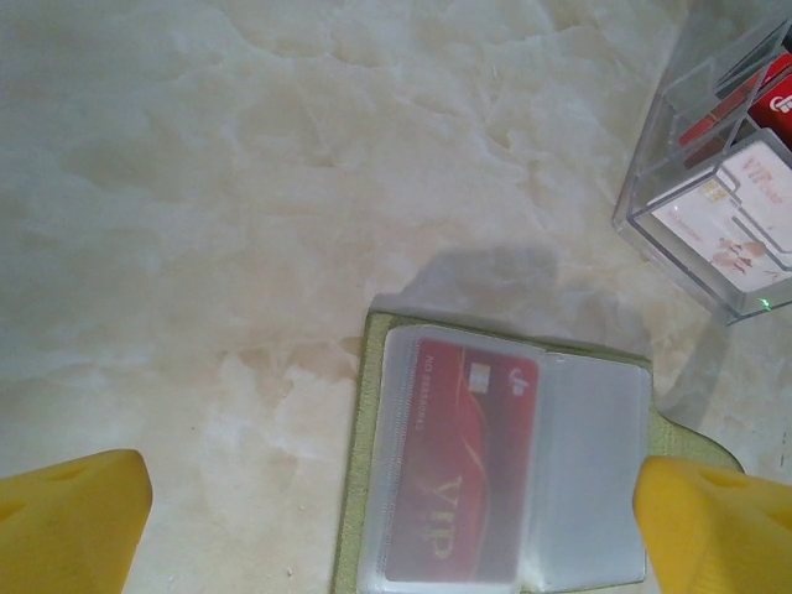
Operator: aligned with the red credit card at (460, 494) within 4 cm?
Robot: Nope
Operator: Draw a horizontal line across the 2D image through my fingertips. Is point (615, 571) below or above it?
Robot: Point (615, 571) appears below the fingertips in the 2D image.
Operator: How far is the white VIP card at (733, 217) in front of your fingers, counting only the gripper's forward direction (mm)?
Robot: About 167 mm.
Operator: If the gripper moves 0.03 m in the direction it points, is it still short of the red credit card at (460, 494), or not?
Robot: Yep
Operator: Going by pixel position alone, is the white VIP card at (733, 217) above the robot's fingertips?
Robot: Yep.
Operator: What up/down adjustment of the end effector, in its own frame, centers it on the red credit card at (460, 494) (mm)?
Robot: Move 75 mm down.
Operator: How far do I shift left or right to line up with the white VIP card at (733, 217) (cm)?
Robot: I'd say 17.1 cm right.
